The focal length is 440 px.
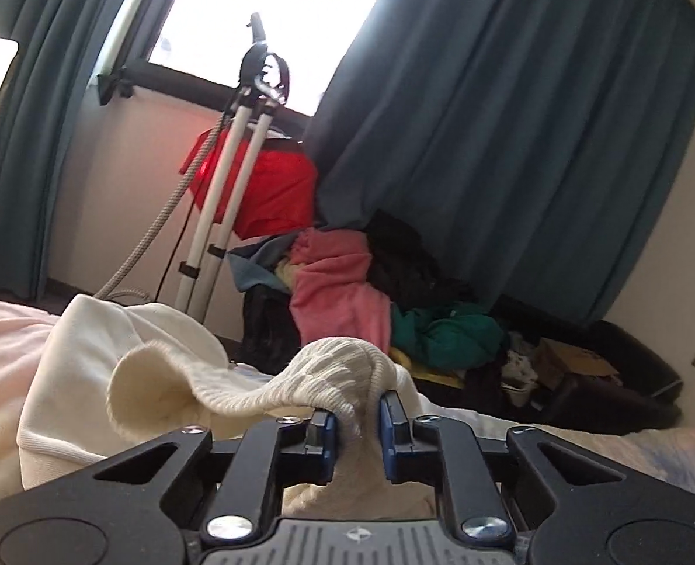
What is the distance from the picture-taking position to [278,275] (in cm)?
128.3

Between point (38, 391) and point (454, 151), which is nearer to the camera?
point (38, 391)

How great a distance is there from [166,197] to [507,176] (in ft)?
4.073

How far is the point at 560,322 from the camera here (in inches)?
70.53

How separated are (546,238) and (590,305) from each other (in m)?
0.465

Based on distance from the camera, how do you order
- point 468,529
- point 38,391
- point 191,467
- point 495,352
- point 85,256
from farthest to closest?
point 85,256
point 495,352
point 38,391
point 191,467
point 468,529

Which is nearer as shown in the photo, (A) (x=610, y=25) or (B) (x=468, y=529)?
(B) (x=468, y=529)

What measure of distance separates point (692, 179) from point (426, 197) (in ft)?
4.329

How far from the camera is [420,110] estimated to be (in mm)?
1401

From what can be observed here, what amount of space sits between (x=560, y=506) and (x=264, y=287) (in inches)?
47.32

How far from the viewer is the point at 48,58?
1061 millimetres

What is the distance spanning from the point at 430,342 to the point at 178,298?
0.671 meters

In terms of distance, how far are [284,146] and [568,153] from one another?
1105 mm

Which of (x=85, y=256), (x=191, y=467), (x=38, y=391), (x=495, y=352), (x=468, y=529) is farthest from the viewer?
(x=85, y=256)

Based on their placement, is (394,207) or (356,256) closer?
(356,256)

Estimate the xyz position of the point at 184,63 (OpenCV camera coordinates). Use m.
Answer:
(-0.597, -0.801, 1.368)

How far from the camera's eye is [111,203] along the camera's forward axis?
4.562ft

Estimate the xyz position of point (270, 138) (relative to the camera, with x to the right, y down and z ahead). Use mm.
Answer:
(-205, -380, 1094)

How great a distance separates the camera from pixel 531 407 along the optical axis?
1243mm

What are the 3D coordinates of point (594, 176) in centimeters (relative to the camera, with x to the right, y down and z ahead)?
(102.9, -45.0, 157.3)

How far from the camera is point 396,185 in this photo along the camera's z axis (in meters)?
1.486

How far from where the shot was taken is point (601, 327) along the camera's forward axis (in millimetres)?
1765

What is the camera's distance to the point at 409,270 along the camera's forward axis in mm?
1300
